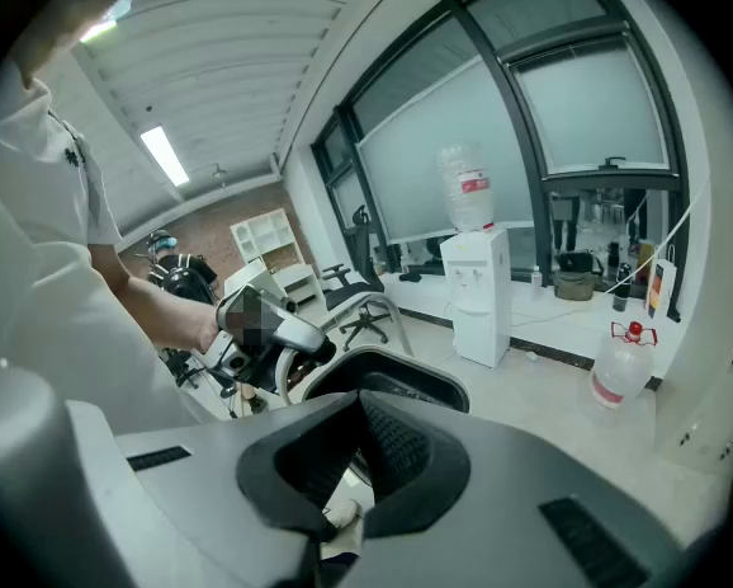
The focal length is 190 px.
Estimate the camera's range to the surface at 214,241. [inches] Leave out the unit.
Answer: 109.9
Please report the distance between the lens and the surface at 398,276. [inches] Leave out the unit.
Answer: 89.7
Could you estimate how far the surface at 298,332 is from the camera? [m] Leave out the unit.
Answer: 0.162
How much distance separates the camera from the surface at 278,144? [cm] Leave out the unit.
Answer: 254.8
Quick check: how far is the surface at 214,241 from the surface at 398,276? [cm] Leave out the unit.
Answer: 316.6
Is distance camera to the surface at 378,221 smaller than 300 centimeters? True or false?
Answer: True
